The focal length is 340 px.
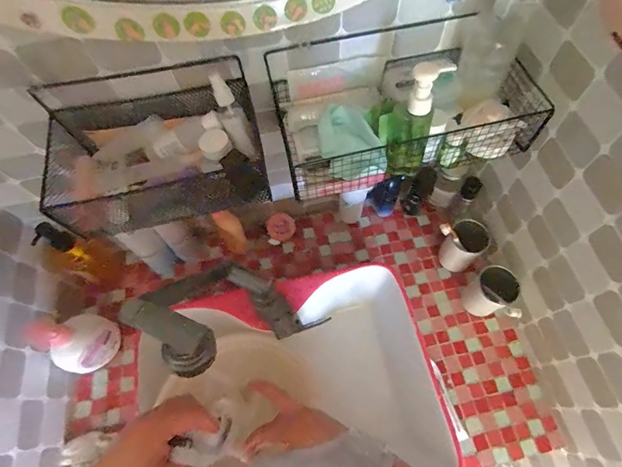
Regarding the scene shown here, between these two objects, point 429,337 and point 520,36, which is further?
point 429,337

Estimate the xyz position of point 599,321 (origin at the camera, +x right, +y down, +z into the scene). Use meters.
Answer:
(0.407, 0.124, 0.461)

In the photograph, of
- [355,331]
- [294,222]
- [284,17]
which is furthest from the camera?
[294,222]

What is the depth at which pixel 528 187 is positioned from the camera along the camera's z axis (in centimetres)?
55.3

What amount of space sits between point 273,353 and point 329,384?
0.11 metres

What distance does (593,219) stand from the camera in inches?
17.65

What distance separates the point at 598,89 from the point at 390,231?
0.45 m

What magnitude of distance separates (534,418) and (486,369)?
11.5 centimetres

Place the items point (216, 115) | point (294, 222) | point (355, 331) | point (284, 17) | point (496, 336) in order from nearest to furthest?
point (284, 17) < point (216, 115) < point (355, 331) < point (496, 336) < point (294, 222)

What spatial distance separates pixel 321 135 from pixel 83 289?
21.99 inches

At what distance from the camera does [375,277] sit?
0.61 metres

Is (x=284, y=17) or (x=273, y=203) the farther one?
(x=273, y=203)

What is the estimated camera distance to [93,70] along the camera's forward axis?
0.44m

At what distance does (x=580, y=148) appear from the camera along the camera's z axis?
1.469 ft

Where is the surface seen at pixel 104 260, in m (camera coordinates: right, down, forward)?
(-0.416, 0.056, 0.712)

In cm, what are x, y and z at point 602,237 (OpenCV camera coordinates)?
(39.0, 0.5, 44.2)

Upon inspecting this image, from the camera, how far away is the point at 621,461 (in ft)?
1.54

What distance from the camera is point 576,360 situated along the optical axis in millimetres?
523

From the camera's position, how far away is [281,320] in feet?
1.72

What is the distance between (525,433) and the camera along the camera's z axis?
0.59 m

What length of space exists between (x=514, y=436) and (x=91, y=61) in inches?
34.23

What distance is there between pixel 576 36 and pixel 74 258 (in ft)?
2.85

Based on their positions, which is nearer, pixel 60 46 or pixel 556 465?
pixel 60 46
